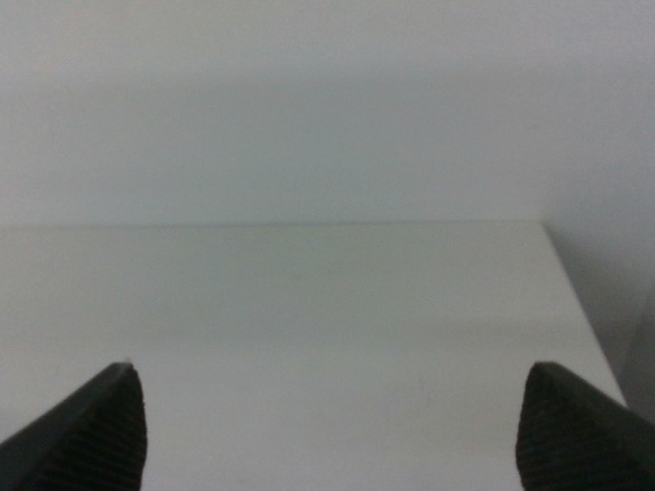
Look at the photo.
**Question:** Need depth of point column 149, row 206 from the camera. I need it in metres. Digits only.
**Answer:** 0.672

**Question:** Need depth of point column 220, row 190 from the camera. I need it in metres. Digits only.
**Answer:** 0.659

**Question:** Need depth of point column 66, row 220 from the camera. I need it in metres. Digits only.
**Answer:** 0.685

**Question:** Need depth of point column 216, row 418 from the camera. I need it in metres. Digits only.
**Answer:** 0.467

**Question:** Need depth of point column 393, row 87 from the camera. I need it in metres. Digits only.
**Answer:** 0.590

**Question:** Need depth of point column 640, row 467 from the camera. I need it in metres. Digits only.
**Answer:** 0.083

